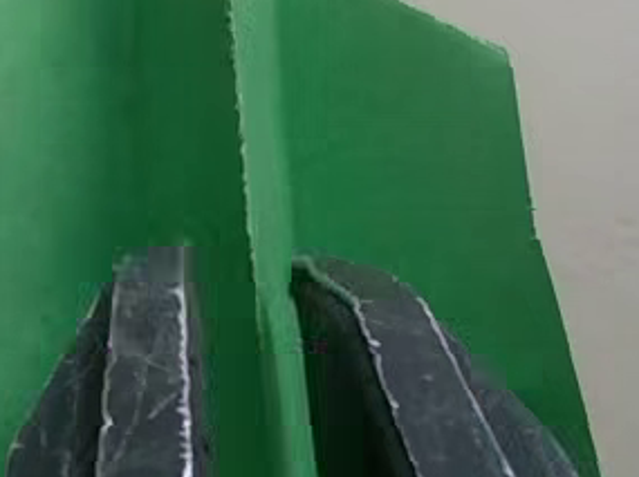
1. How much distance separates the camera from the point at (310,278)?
About 3.6 inches.
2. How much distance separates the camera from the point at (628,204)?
About 6.0 inches.
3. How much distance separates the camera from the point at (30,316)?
About 4.2 inches.
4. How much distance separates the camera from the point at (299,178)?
About 5.1 inches.
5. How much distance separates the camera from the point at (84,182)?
About 4.5 inches.
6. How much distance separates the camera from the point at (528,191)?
About 5.4 inches.
